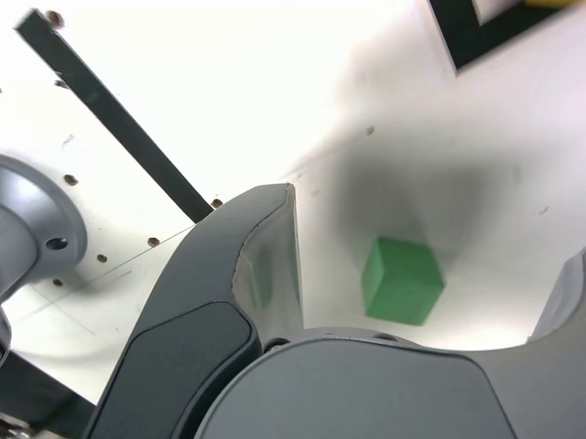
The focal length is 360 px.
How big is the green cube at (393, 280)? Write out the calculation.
Physical span ~ 5.6 cm
Endpoints: (362, 274), (441, 290)
Span in the image = sqrt((441 - 362)**2 + (290 - 274)**2) = 81 px
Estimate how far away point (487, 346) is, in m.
0.303
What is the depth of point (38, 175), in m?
0.242
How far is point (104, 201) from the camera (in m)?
0.253
